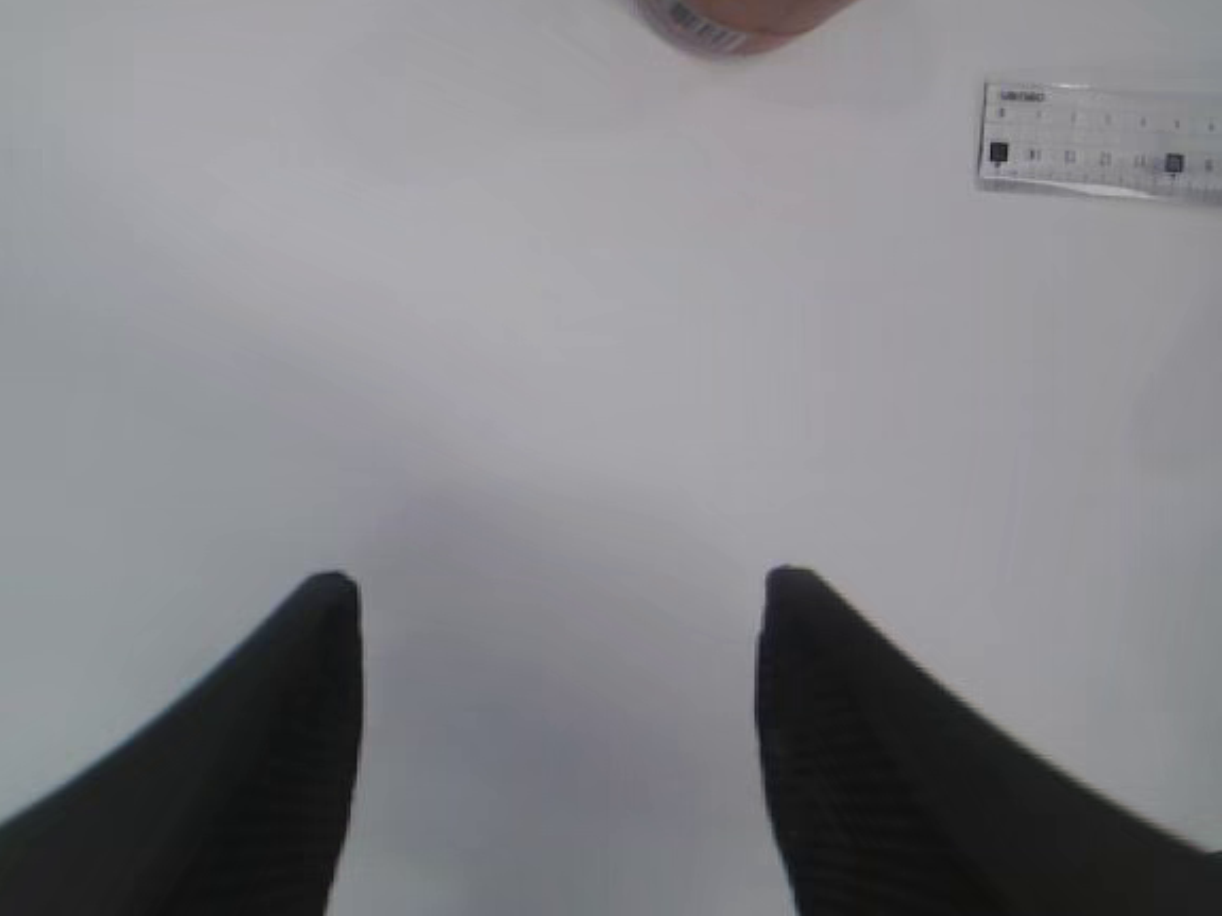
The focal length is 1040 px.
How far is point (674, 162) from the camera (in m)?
0.26
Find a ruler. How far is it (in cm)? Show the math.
Location: (1055, 139)
Endpoints: (1099, 193), (1105, 89)
Span in pixels = sqrt((1105 - 1099)^2 + (193 - 89)^2) = 104 px
Physical span ≈ 2.8 cm
Distance from the camera = focal length * physical span / span in pixels = 1040 * 2.8 / 104 = 28.0 cm
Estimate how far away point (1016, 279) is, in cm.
28.0
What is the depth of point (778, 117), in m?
0.27
